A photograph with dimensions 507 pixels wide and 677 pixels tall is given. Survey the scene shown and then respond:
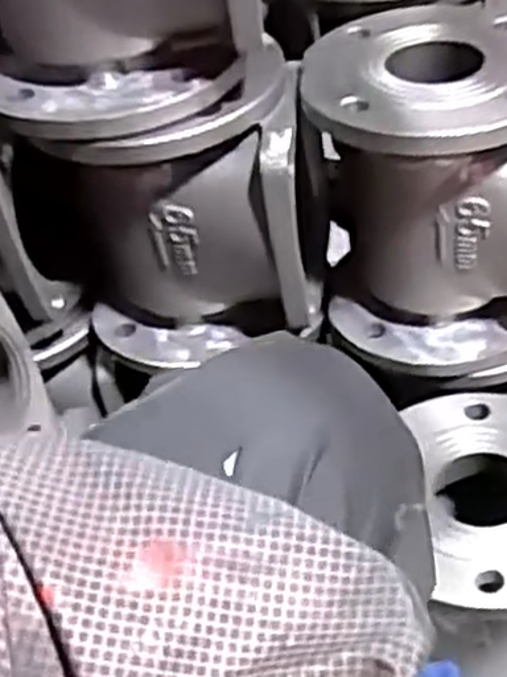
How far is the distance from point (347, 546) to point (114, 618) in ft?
0.222

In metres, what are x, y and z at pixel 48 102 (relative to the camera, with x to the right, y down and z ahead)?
(-0.123, -0.142, 0.611)

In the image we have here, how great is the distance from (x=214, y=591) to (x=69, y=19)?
16.54 inches

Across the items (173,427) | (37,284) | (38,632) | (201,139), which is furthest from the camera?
(37,284)

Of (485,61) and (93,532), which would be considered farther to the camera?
(485,61)

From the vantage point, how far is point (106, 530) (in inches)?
10.63

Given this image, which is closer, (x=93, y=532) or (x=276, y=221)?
(x=93, y=532)

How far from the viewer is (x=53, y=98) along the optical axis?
61.2 cm

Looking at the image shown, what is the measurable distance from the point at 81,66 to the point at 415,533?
1.271 ft

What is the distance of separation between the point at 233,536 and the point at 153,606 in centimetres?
3.0

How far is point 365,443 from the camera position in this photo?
0.335 metres

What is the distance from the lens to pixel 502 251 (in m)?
0.623

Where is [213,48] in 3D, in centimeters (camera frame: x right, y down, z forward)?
(-2.3, -18.0, 62.0)

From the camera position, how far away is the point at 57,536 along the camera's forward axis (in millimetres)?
266

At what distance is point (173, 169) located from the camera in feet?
2.074

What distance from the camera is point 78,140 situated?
59.7cm

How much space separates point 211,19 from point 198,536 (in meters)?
0.405

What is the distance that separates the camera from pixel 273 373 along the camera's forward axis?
0.352m

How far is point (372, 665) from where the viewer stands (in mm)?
235

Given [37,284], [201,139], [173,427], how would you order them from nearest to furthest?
[173,427] < [201,139] < [37,284]

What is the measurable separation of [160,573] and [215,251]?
0.420m

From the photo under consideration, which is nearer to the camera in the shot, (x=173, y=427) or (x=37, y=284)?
(x=173, y=427)

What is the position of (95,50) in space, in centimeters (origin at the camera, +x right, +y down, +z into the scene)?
(-9.1, -16.9, 59.4)
